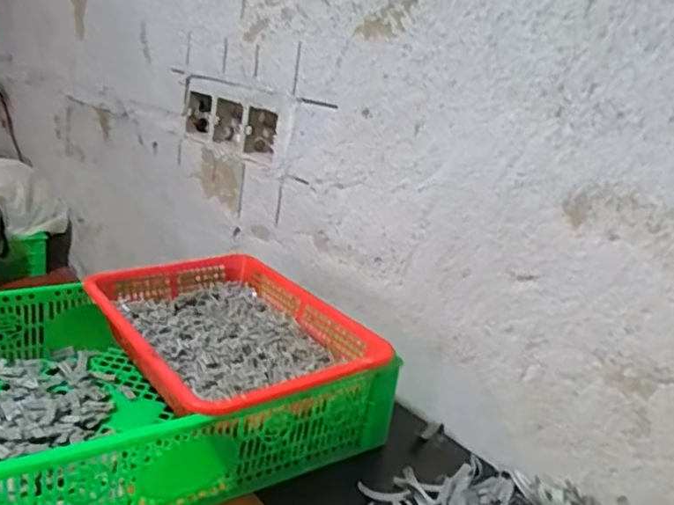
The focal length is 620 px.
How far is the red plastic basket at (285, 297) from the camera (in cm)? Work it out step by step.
Opposite edges: (83, 281), (393, 356)
Real size ≈ 35.0 cm
Apparent size = √((393 - 83)² + (356 - 281)²) = 319 px
Depth = focal length · real size / apparent size = 620 · 35.0 / 319 = 68.0 cm
